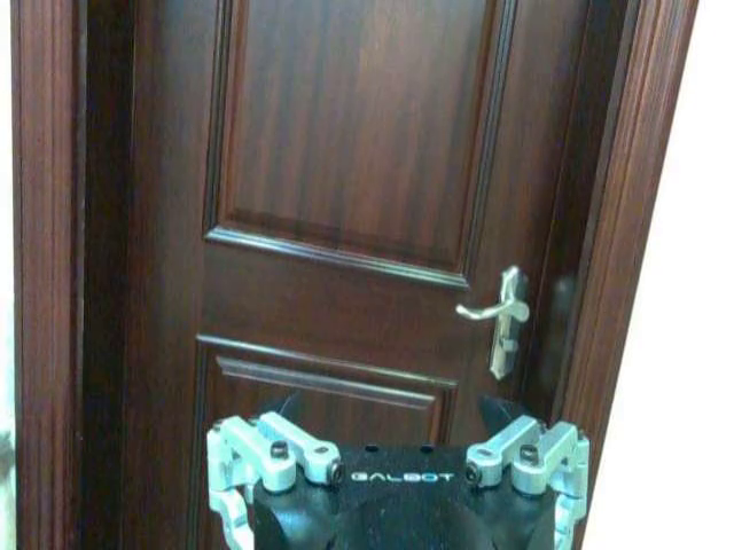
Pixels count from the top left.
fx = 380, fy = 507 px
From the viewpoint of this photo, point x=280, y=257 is 57.8 cm away.
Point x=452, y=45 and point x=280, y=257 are 35.3 cm apart.
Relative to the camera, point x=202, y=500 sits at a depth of 63.2 cm.
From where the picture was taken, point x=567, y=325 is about 51.6 cm away.
